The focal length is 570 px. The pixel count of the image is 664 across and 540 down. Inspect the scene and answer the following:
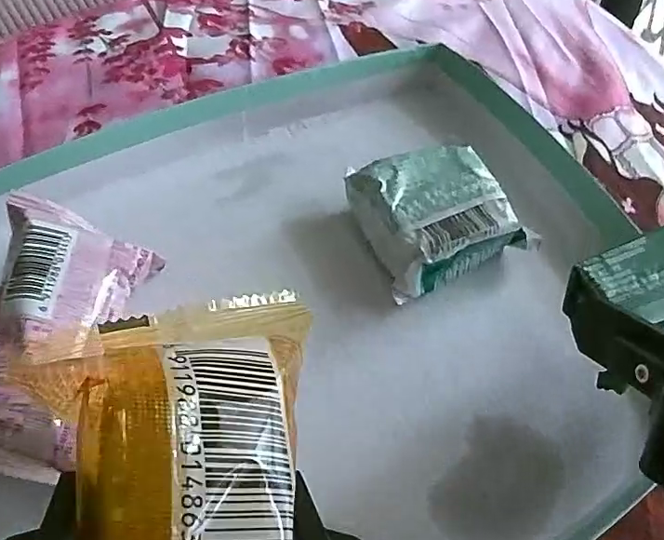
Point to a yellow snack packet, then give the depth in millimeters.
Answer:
(191, 521), 86 millimeters

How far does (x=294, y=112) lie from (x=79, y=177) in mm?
111

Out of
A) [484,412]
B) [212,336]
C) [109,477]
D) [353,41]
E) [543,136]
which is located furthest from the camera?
[353,41]

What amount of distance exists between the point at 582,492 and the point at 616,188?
0.576 ft

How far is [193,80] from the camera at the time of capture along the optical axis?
0.30 m

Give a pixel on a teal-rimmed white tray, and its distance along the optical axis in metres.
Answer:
(150,130), 0.247 metres

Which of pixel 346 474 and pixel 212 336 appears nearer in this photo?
pixel 212 336

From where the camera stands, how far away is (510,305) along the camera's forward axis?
0.24m

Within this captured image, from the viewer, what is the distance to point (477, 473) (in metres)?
0.20

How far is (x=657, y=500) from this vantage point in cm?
19.9

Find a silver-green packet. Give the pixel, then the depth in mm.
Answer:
[432,223], 222 mm

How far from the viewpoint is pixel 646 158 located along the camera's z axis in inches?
12.51

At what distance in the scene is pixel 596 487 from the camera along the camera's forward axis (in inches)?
7.83

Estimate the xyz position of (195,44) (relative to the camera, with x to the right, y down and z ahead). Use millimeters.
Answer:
(-77, -142, 330)

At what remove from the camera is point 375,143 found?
11.33 inches

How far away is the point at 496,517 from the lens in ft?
0.62

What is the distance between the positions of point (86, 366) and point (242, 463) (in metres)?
0.04

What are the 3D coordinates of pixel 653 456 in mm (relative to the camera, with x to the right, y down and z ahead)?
(94, 46, 137)

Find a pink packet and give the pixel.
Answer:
[38, 344]

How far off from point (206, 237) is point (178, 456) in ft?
0.51

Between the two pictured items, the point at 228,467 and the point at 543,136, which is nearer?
the point at 228,467
